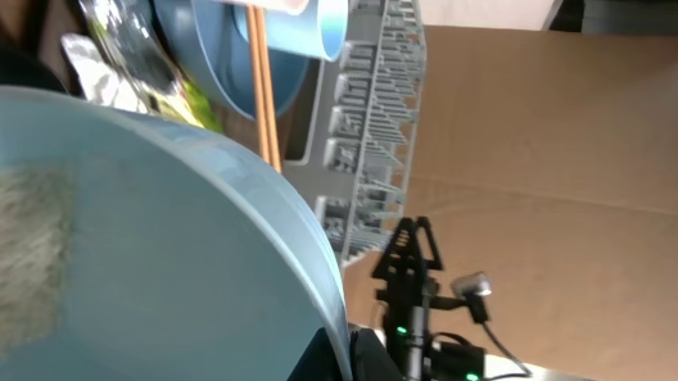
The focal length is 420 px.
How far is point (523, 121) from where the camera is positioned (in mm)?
1027

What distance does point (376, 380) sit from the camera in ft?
0.216

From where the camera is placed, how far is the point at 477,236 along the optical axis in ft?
3.396

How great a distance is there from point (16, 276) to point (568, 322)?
3.588 feet

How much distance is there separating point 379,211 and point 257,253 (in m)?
0.845

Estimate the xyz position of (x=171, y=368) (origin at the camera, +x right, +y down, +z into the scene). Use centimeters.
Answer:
(-5.5, 5.9, 13.6)

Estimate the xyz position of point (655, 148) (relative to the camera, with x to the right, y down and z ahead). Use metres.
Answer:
(0.727, -0.097, 0.944)

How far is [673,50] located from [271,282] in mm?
1197

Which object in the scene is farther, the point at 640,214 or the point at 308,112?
the point at 640,214

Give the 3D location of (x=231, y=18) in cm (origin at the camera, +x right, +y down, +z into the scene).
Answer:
(-9.2, -14.8, 36.1)

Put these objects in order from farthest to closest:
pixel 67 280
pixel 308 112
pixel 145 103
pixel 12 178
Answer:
pixel 308 112
pixel 145 103
pixel 67 280
pixel 12 178

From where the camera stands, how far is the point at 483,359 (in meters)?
0.489

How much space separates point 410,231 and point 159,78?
0.321m

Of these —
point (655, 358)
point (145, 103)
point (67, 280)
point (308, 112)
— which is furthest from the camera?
point (655, 358)

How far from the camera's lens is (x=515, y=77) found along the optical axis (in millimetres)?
1041

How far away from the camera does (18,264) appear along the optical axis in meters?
0.119

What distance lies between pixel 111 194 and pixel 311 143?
39.1 centimetres

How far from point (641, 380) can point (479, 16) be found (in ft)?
3.032

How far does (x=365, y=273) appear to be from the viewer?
3.630 ft

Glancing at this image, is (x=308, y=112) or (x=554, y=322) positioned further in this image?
(x=554, y=322)

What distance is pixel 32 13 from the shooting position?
206 millimetres

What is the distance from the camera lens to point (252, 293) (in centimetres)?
11.8

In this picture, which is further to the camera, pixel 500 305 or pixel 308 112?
pixel 500 305
